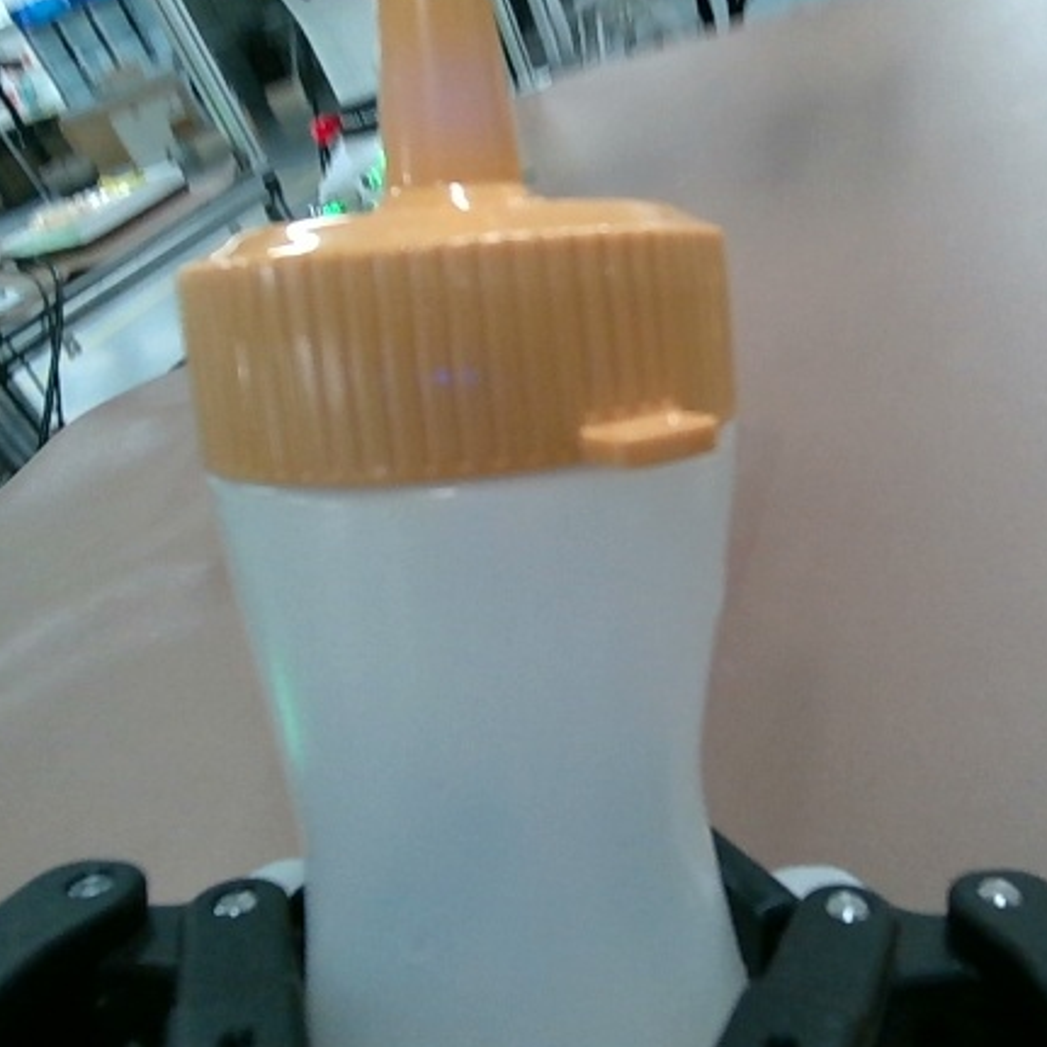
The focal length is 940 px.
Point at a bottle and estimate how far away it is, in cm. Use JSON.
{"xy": [465, 385], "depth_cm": 7.5}
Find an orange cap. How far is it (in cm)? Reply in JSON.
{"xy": [474, 329], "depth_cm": 7.5}
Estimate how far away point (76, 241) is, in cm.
168.8
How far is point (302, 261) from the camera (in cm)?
7.6
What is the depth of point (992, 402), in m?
0.46
